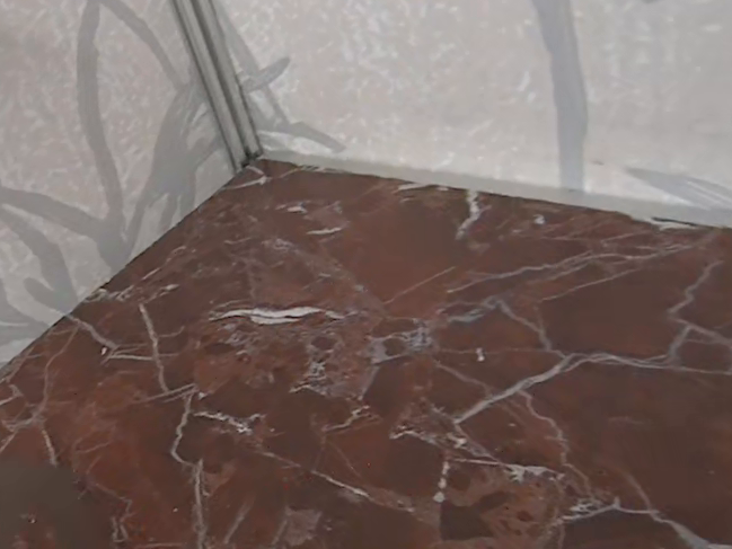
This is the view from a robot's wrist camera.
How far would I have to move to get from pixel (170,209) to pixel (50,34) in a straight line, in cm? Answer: It comes to 23.0 cm.
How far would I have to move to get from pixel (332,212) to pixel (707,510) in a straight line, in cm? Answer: It comes to 40.4 cm.
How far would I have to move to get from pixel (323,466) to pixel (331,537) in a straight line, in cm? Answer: It comes to 5.4 cm.
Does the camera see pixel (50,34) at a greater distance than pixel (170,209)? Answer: no
